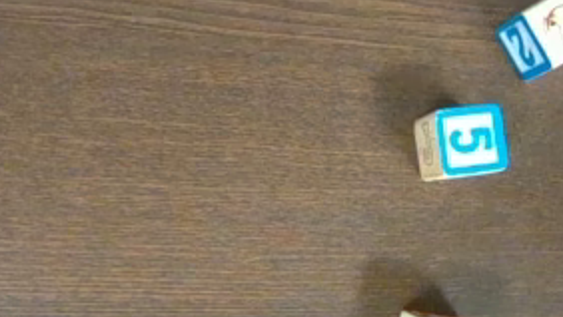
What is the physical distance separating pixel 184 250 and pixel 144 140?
0.055m

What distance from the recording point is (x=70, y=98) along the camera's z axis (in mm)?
305

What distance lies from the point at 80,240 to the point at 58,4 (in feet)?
0.370

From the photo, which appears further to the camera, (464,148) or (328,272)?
(328,272)

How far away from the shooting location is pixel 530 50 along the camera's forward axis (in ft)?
1.006

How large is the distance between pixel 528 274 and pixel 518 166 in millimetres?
53

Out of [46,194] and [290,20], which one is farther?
[290,20]

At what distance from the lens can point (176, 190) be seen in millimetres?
305

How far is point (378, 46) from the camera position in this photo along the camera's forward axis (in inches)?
12.69

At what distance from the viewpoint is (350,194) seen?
31.3cm

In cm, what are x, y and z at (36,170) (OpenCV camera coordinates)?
(-11.4, 0.6, 30.0)

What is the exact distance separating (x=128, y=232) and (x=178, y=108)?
6.3cm

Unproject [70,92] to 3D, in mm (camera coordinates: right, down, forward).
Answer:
(-100, -31, 305)

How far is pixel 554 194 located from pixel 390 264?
0.295 feet

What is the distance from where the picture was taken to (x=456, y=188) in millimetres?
319

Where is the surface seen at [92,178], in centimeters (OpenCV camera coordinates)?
(-8.9, 0.9, 30.2)

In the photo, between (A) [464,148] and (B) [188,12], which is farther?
(B) [188,12]

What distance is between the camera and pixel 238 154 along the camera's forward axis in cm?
31.0

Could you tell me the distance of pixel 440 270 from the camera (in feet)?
1.031

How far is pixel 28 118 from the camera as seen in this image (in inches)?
11.88

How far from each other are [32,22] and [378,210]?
0.616ft
